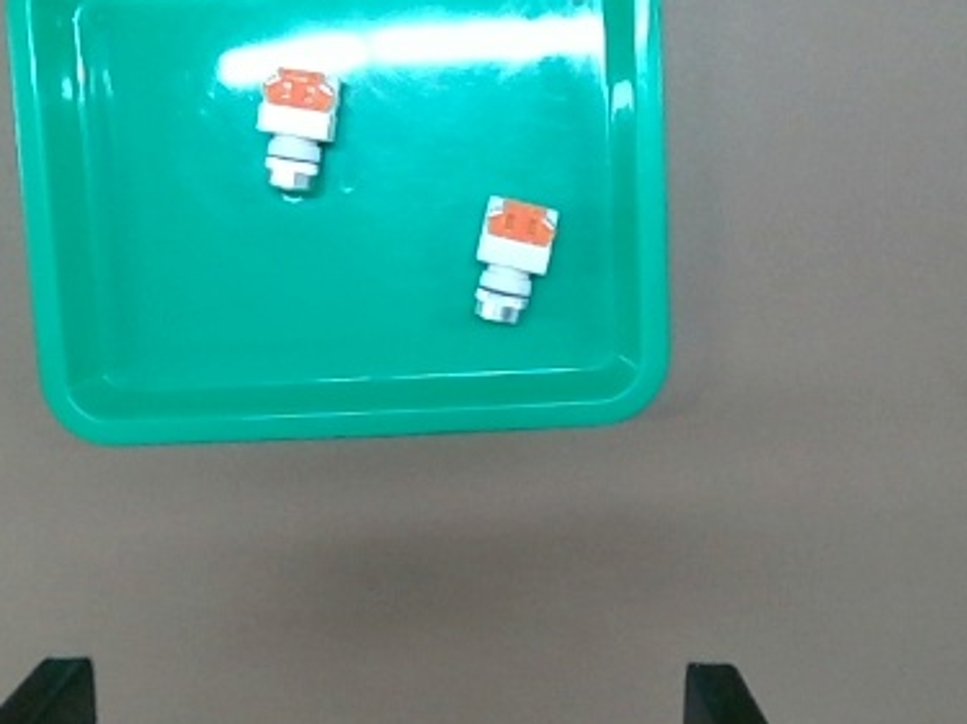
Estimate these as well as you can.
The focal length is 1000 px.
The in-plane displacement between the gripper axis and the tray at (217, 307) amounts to 0.12 metres left and 0.03 metres up.
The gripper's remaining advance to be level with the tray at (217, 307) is 0.39 metres.
